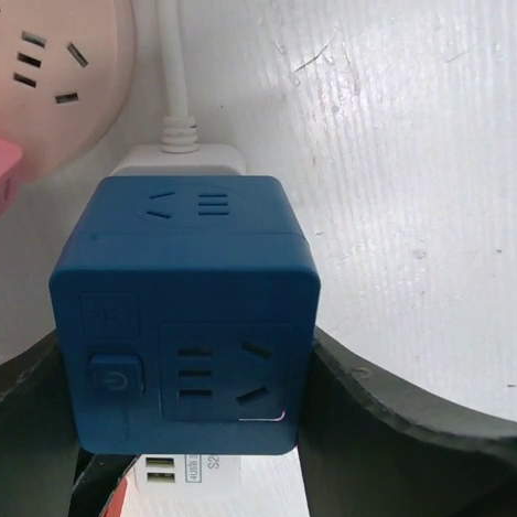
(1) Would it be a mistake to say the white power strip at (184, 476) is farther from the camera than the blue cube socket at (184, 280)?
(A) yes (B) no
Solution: B
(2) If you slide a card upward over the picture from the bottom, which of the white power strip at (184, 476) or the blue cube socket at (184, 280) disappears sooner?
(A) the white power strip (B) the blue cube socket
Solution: A
